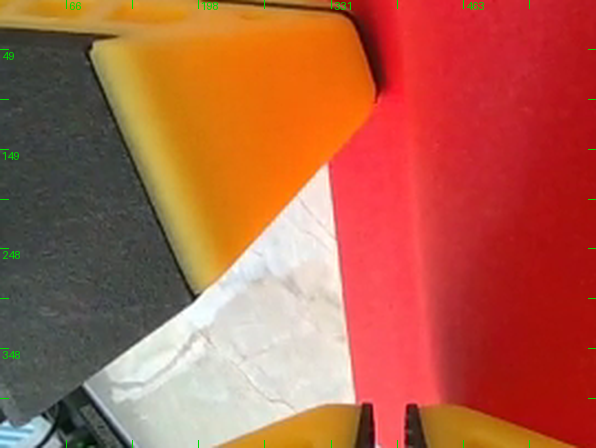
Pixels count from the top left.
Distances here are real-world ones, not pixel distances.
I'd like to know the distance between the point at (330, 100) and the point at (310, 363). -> 100 mm
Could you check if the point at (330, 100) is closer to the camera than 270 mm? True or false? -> true
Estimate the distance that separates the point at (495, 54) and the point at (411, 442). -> 42 mm
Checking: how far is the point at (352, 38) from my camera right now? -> 119 mm
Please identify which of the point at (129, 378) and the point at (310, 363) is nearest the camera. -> the point at (310, 363)
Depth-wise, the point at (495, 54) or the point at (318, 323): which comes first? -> the point at (495, 54)
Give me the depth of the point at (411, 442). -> 86 mm
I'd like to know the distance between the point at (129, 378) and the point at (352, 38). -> 298 mm
